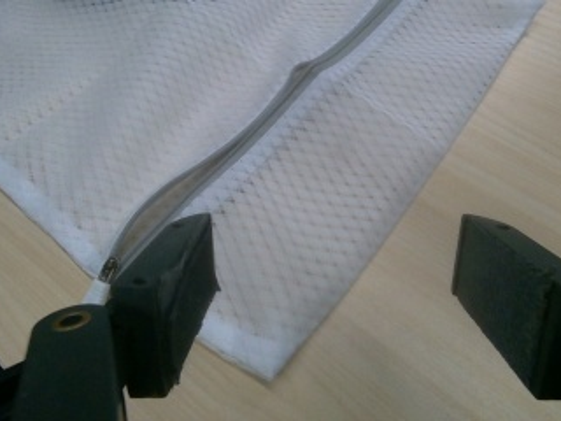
From the viewpoint of this photo, the surface at (256, 211) is one hundred eighty-one millimetres away.
Between the surface at (256, 211) and the surface at (239, 349), the distance is sixty-two millimetres.
The depth of the surface at (244, 165) is one hundred ninety-three millimetres.
